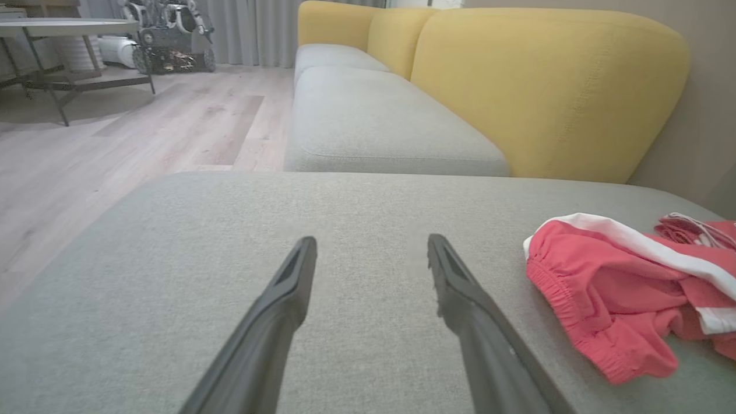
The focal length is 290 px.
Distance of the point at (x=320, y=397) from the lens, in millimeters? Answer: 190 mm.
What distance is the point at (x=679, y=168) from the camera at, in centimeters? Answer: 65.6 cm.
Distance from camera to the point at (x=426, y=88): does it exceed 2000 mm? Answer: No.
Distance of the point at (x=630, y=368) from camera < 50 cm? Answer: Yes.
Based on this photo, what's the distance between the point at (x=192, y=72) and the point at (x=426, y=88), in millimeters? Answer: 2534 mm.
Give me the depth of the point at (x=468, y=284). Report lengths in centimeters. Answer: 7.9 cm.
